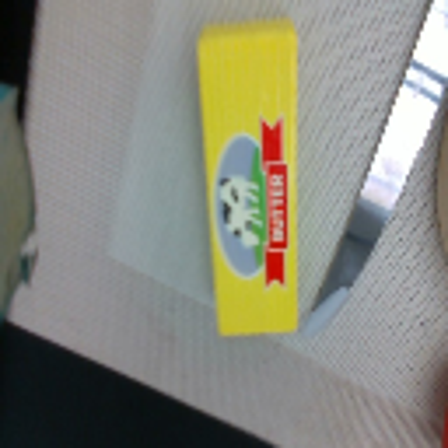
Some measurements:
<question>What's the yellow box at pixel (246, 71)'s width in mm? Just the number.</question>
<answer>35</answer>
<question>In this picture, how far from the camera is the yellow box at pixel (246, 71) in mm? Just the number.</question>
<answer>159</answer>
